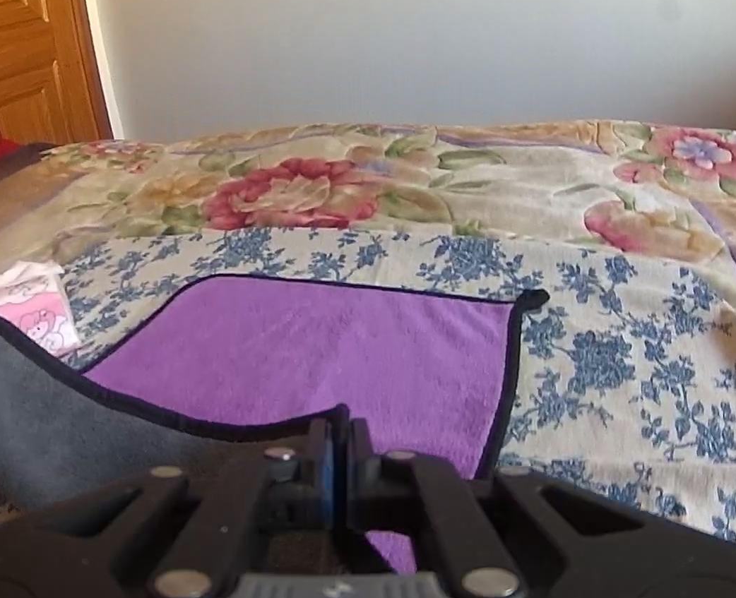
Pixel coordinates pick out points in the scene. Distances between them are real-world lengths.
From the spot at (x=316, y=90), how far is the spot at (x=123, y=15)?
Answer: Approximately 0.83 meters.
The spot at (x=389, y=7) is how far from the camera?
Answer: I'd say 1.41 meters.
How far would I have to move to get from the spot at (x=624, y=129) to the spot at (x=389, y=7) in a straight line?
Answer: Approximately 0.95 meters.
Which is closest to the camera between the spot at (x=422, y=433) and the spot at (x=123, y=15)?
Answer: The closer one is the spot at (x=422, y=433).
Find the depth of the spot at (x=624, y=129).
Answer: Around 0.76 meters.
Tell which is farther away: the spot at (x=198, y=540) or the spot at (x=34, y=3).
Answer: The spot at (x=34, y=3) is deeper.
What distance separates the spot at (x=34, y=3) from the spot at (x=422, y=433)?
Answer: Roughly 1.93 meters.
